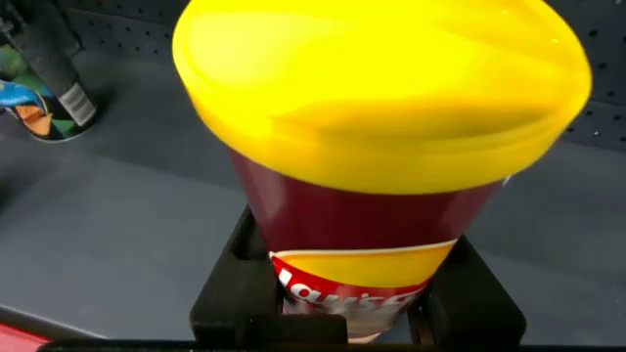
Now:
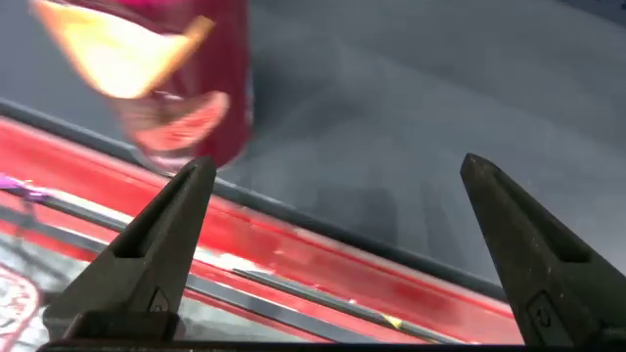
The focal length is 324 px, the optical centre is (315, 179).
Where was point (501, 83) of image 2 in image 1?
[560, 243]
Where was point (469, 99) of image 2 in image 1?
[534, 268]
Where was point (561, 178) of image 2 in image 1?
out of view
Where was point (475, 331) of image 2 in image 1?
out of view
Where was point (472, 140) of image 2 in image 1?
[551, 318]
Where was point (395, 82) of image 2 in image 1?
hidden
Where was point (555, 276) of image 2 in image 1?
on the gripper
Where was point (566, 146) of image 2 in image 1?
out of view
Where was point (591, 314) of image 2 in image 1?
on the gripper
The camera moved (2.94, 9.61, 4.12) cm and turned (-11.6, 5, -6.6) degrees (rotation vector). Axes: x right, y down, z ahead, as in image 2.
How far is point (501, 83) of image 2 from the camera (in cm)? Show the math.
Same point in image 1: (560, 243)
Lens distortion: small
Without the rotation = (560, 243) rotated by (11.6, -5, 6.6) degrees = (508, 199)
Shift in y = 199 − 83 = 116 px
Pixels from centre = 199 − 179 = 20 px
Depth = (focal length × move down − pixels from centre × move ahead) / shift = (324 × 9.61 − 20 × 4.12) / 116 = (3113.64 − 82.4) / 116 = 3031.24 / 116 = 26.1 cm
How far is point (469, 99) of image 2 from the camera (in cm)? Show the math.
Same point in image 1: (534, 268)
Lens distortion: small
Without the rotation = (534, 268) rotated by (11.6, -5, 6.6) degrees = (481, 218)
Shift in y = 218 − 99 = 119 px
Pixels from centre = 218 − 179 = 39 px
Depth = (focal length × move down − pixels from centre × move ahead) / shift = (324 × 9.61 − 39 × 4.12) / 119 = (3113.64 − 160.68) / 119 = 2952.96 / 119 = 24.8 cm
